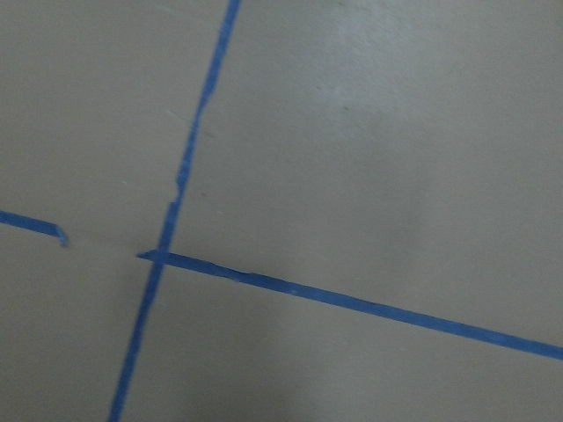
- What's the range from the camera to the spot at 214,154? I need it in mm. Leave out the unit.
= 340
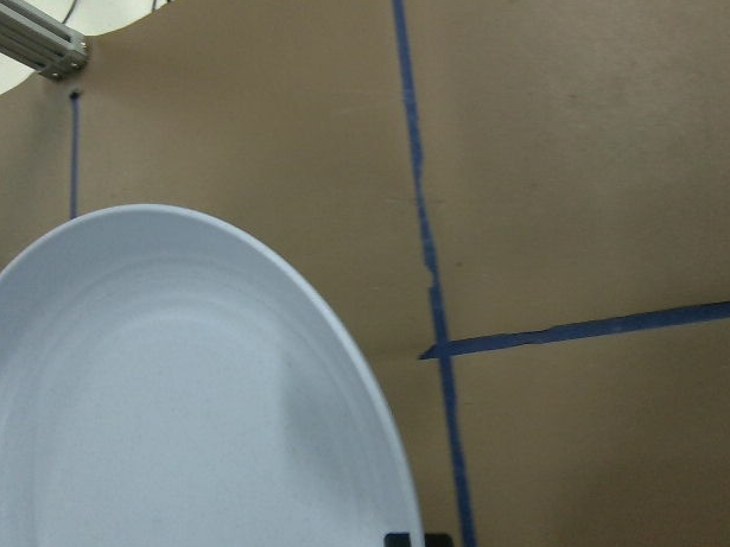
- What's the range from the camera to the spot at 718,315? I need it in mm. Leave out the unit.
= 314
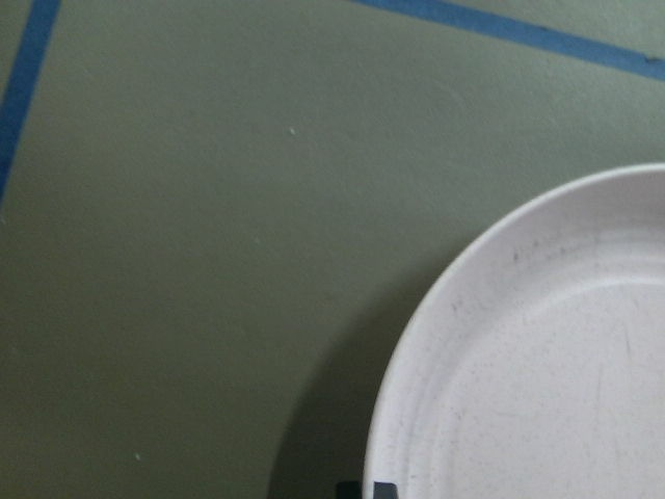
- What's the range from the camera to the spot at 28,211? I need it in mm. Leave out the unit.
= 171
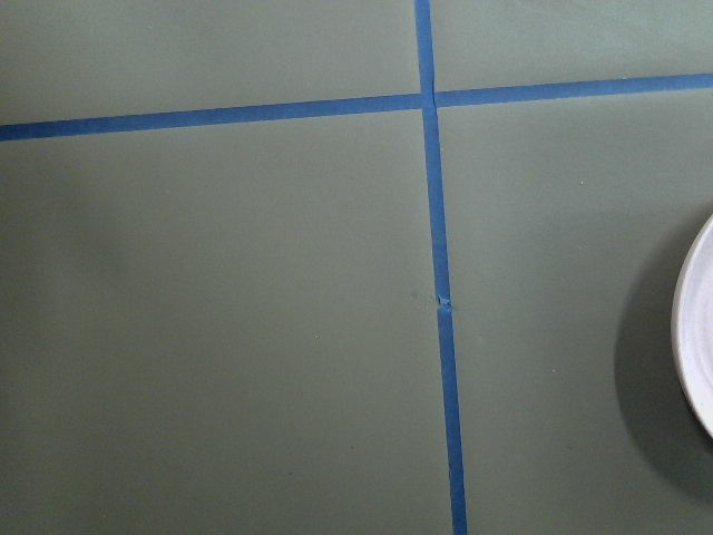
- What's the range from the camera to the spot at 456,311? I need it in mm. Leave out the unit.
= 352
